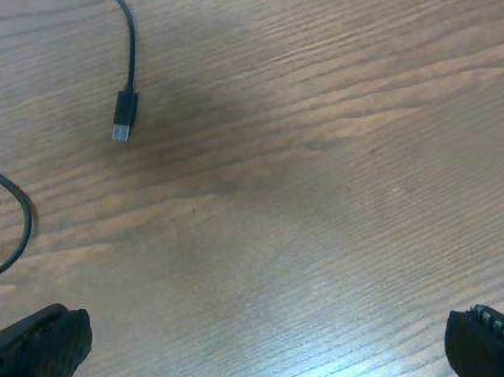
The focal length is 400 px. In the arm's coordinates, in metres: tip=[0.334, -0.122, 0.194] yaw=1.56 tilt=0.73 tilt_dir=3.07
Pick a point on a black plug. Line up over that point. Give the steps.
Black plug: pixel (126, 111)
Spot straight below the gripper: (254, 310)
Gap right in the picture ~ -0.106 m
Gap up in the picture ~ 0.152 m
Picture right, in the arm's axes = (cos(yaw), sin(yaw)) = (cos(1.56), sin(1.56)) = (0.011, 1.000)
Picture up, in the arm's axes = (-sin(yaw), cos(yaw)) = (-1.000, 0.011)
Move = gap right * picture right + gap up * picture up = -0.106 * (0.011, 1.000) + 0.152 * (-1.000, 0.011) = (-0.153, -0.104) m
Goal = tip + move = (0.334, -0.122) + (-0.153, -0.104) = (0.181, -0.226) m
Distance to move = sqrt((-0.153)**2 + (-0.104)**2) = 0.185 m
Already lined up (within 0.02 m)? 0.185 >= 0.02, so no
